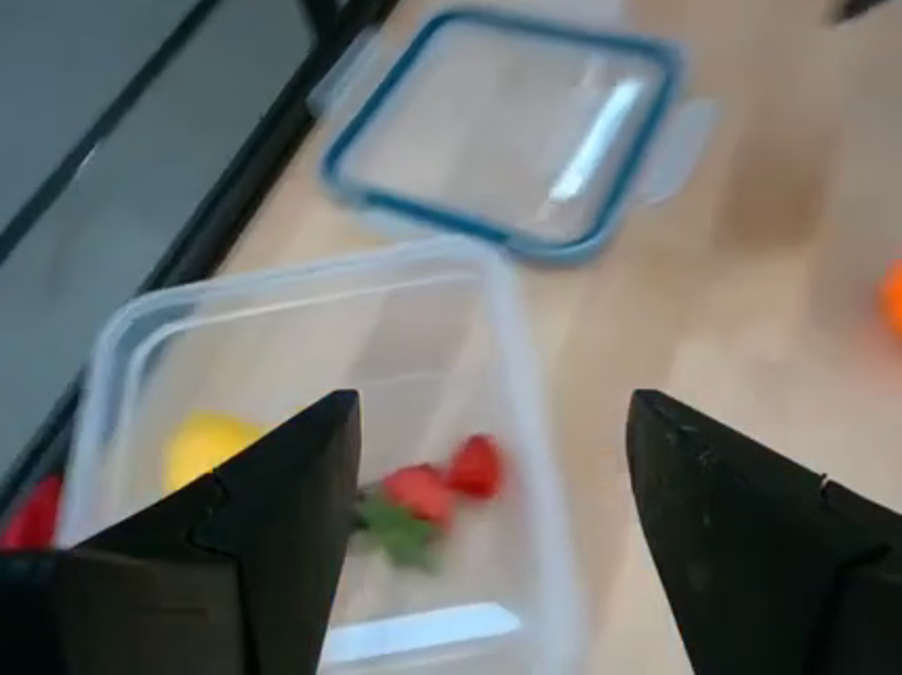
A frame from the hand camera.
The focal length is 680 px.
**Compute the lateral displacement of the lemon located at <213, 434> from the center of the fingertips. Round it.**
Something like 10 centimeters left.

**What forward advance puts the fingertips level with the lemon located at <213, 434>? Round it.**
Close to 14 centimeters.

